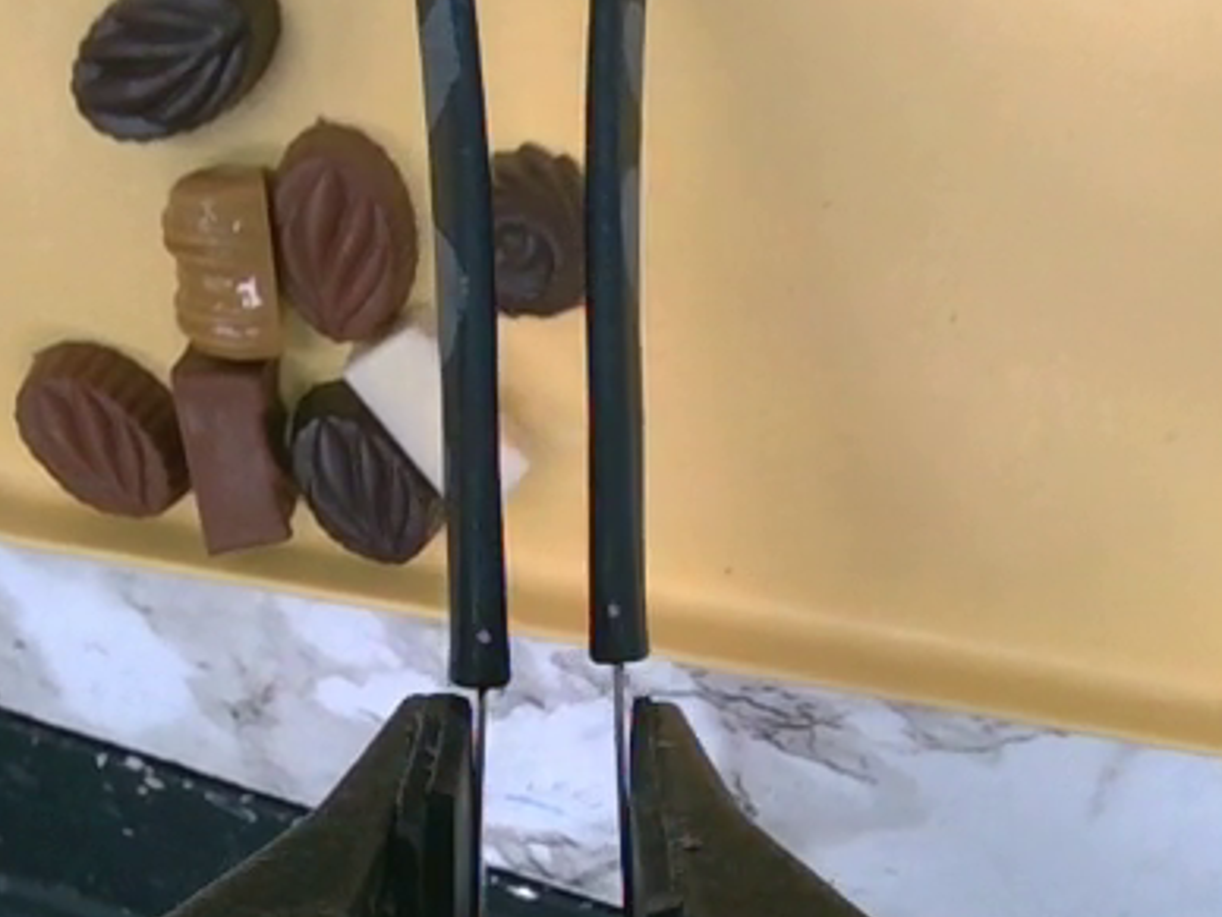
Measured across, the brown chocolate @ (99, 414) comes to 3.5 cm.
The distance separating the brown chocolate @ (99, 414) and the tray @ (1192, 99) is roughly 19.6 cm.
The distance from the camera to the tray comes out to 22.8 cm.
